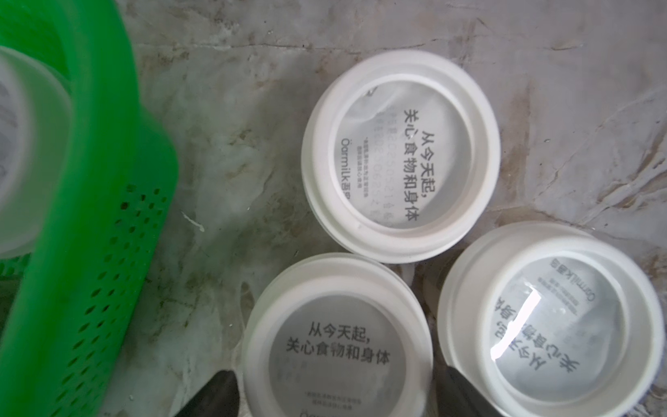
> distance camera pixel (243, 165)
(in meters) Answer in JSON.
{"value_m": 0.172}
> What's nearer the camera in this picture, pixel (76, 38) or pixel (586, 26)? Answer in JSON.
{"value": "pixel (76, 38)"}
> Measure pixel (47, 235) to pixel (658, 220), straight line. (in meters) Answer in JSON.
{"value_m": 0.294}
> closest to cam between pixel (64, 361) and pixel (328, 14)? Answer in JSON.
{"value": "pixel (64, 361)"}
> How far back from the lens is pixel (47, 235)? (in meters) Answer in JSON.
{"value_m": 0.074}
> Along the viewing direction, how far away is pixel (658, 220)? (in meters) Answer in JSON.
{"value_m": 0.167}
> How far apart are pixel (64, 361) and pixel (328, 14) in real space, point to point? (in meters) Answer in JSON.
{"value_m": 0.197}
